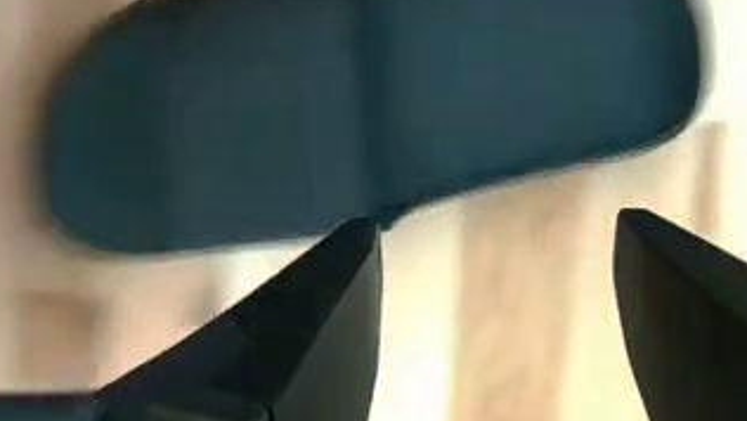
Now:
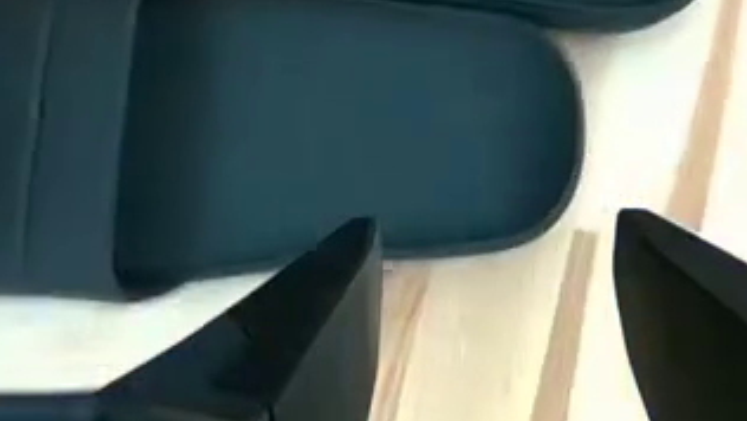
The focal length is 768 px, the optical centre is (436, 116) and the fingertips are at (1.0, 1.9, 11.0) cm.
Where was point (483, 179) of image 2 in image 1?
[627, 94]
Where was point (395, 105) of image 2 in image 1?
[548, 46]
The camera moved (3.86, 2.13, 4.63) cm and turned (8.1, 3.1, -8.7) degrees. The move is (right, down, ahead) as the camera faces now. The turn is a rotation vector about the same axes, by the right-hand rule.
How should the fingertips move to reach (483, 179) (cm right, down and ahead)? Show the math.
Same point in image 1: (627, 94)
Lens distortion: small
Corrected for the turn = (627, 94) rotated by (-8.1, -3.1, 8.7) degrees = (578, 228)
Shift in x = 578 - 483 = 95 px
Pixels from centre = 578 - 436 = 142 px
Depth = (focal length · move right - pixels from centre · move ahead) / shift = (768 · 3.86 - 142 · 4.63) / 95 = (2964.48 - 657.46) / 95 = 2307.02 / 95 = 24.3 cm
Right of the camera = (x - centre x) · depth / focal length = (483 - 436) · 24.3 / 768 = 1.5 cm
Down from the camera = (y - centre y) · depth / focal length = (179 - 116) · 24.3 / 768 = 2.0 cm
Offset = (right, down, depth) - fingertips = (1.5, 2.0, 24.3) - (1.0, 1.9, 11.0) = (0.5, 0.1, 13.3) cm
Is that point where the fingertips would close? no
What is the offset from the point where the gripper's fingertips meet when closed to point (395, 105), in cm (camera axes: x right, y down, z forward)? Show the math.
Same point in image 1: (548, 46)
Lens distortion: small
Corrected for the turn = (548, 46) rotated by (-8.1, -3.1, 8.7) degrees = (507, 169)
Shift in x = 507 - 395 = 112 px
Pixels from centre = 507 - 436 = 71 px
Depth = (focal length · move right - pixels from centre · move ahead) / shift = (768 · 3.86 - 71 · 4.63) / 112 = (2964.48 - 328.73) / 112 = 2635.75 / 112 = 23.5 cm
Right of the camera = (x - centre x) · depth / focal length = (395 - 436) · 23.5 / 768 = -1.3 cm
Down from the camera = (y - centre y) · depth / focal length = (105 - 116) · 23.5 / 768 = -0.3 cm
Offset = (right, down, depth) - fingertips = (-1.3, -0.3, 23.5) - (1.0, 1.9, 11.0) = (-2.3, -2.2, 12.5) cm
Is that point where the fingertips would close? no
